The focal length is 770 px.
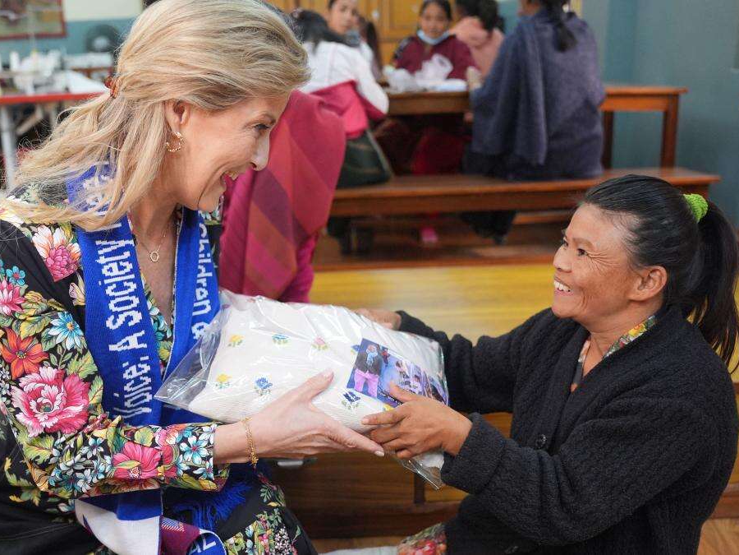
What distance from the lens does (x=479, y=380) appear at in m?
1.43

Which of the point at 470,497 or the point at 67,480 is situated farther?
the point at 470,497

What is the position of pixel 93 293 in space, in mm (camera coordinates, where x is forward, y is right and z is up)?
(1096, -388, -23)

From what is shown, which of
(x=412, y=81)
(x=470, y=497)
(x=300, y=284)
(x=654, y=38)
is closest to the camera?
(x=470, y=497)

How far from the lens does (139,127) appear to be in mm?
1091

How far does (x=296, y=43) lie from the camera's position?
1.14 metres

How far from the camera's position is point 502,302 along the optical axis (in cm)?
217

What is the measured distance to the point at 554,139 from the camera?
3.30 m

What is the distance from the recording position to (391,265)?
8.69 ft

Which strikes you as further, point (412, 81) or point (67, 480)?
point (412, 81)

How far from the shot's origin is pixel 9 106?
503 cm

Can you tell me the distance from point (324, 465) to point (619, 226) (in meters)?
0.92

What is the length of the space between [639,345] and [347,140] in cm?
221

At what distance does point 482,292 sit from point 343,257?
199cm

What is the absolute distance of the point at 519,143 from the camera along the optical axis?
325 cm

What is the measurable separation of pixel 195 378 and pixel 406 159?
3.32 m

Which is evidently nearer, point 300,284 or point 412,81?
point 300,284

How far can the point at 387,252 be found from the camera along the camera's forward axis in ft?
13.9

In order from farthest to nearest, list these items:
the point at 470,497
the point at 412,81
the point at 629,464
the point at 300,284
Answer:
the point at 412,81, the point at 300,284, the point at 470,497, the point at 629,464

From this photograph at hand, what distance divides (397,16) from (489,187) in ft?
20.5

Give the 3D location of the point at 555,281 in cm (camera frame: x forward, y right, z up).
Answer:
(121, 29, -1)

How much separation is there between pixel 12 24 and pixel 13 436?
9.51 m

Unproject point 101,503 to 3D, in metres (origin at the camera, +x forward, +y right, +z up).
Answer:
(1.15, -0.39, -0.33)
